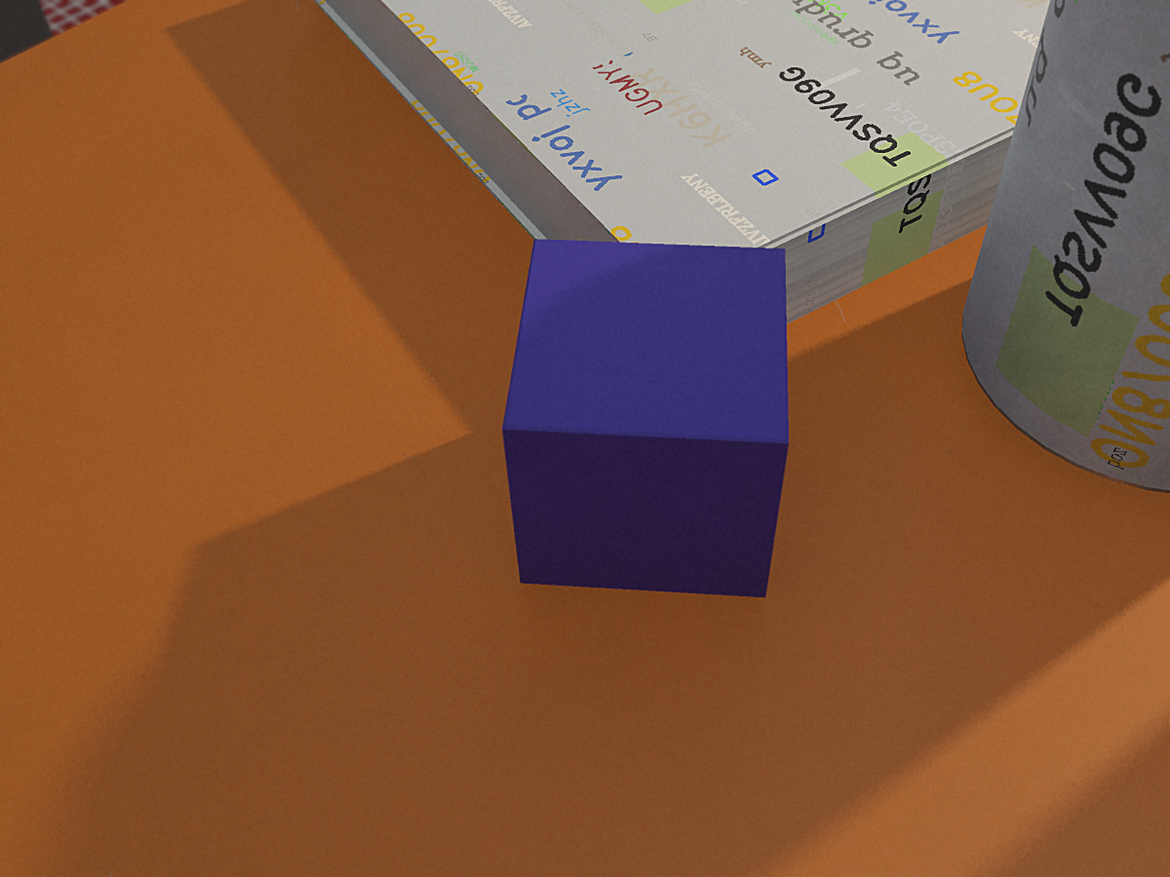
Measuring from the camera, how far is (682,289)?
215 mm

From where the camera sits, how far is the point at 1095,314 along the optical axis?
0.703 feet

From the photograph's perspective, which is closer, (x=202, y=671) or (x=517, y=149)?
(x=202, y=671)

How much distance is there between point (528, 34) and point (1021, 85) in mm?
111

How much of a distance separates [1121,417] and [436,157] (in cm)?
16.8

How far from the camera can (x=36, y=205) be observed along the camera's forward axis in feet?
0.989

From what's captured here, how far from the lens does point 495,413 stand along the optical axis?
256 millimetres

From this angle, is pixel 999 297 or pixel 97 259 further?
pixel 97 259

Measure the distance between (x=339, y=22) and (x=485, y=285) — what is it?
0.112 metres

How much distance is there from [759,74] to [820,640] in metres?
0.132

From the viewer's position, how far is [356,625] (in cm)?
22.5

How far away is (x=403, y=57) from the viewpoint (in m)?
0.318

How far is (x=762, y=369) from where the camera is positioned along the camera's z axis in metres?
0.202

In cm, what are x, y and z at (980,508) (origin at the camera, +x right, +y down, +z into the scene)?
(7.3, 1.3, 23.8)

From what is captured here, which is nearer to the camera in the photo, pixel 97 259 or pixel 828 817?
pixel 828 817

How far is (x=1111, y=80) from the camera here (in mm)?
190

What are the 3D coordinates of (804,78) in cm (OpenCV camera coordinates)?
(4.9, -7.9, 28.3)
